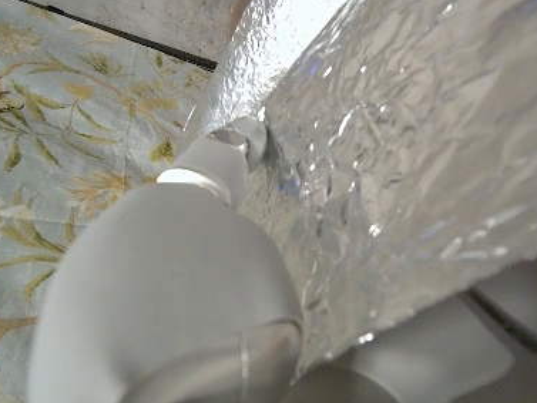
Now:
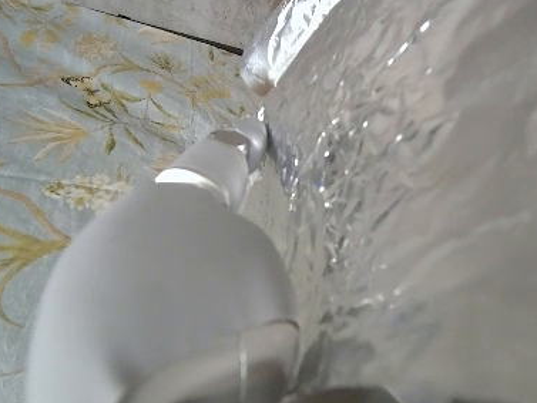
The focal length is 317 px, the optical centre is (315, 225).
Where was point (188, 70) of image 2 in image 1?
[129, 75]
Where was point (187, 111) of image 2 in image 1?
[122, 122]
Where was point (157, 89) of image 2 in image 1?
[87, 94]
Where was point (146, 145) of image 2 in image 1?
[62, 162]
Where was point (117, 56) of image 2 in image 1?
[39, 53]
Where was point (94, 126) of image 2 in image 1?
out of view
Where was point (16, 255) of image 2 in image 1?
out of view
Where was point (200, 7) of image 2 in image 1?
[151, 7]
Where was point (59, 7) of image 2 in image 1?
out of view
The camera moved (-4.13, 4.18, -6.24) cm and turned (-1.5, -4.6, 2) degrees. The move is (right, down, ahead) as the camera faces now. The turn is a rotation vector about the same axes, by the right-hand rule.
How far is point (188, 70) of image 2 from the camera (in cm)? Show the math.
Same point in image 1: (129, 75)
Lens distortion: small, but non-square pixels can throw off triangulation
Depth by eye ≈ 70.4 cm
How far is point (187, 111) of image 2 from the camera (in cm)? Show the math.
Same point in image 1: (122, 122)
Lens distortion: small, but non-square pixels can throw off triangulation
Depth by eye ≈ 64.9 cm
